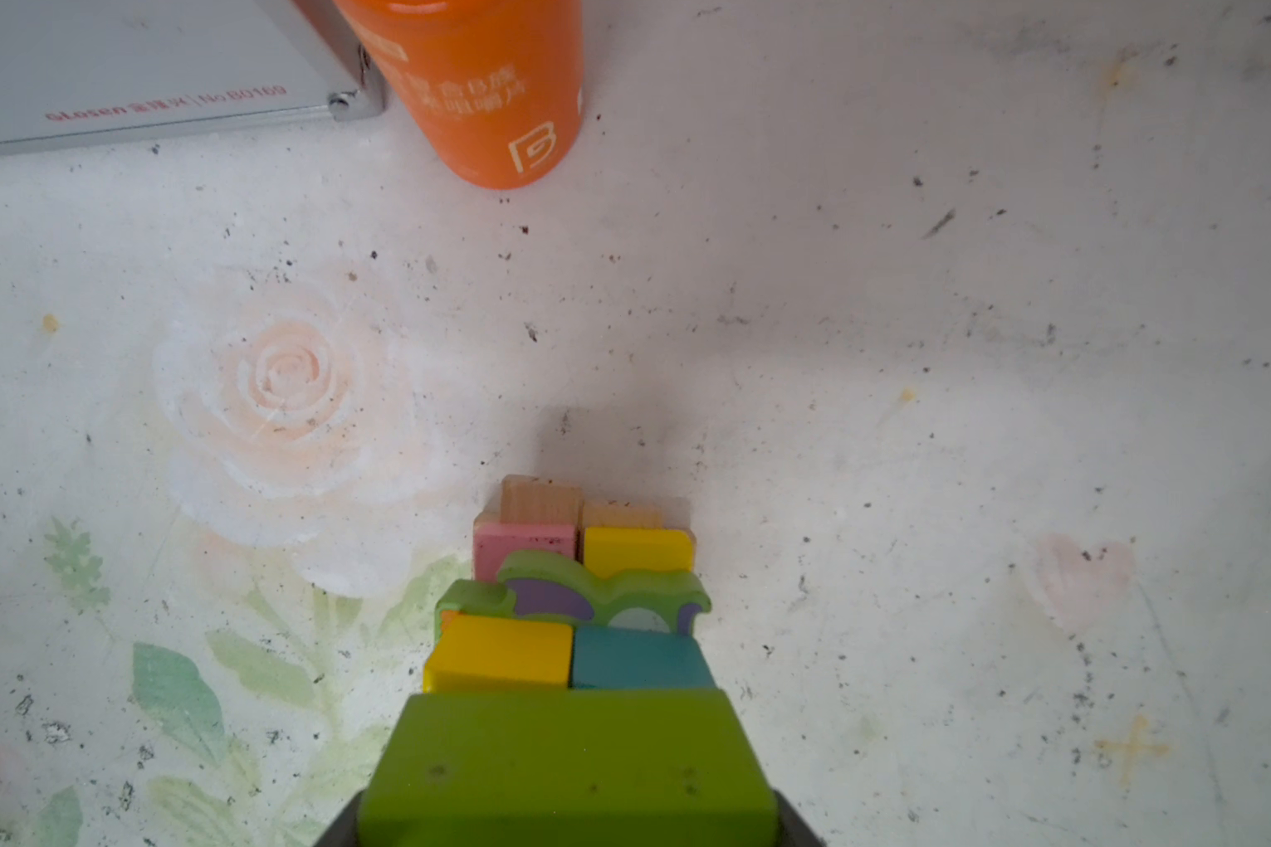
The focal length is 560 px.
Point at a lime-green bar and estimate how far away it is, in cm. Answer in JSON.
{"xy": [569, 752], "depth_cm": 8.9}
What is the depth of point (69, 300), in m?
0.20
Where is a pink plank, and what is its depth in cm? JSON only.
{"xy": [523, 537], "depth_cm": 15.7}
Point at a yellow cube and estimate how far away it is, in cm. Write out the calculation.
Pixel: (500, 653)
Endpoints: (433, 651), (571, 651)
Span in the image = 571 − 433 = 138 px
Physical span ≈ 3.1 cm
Distance = focal length × physical span ÷ span in the image = 560 × 3.1 ÷ 138 = 12.6 cm
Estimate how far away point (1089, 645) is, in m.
0.20
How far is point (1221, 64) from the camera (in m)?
0.17
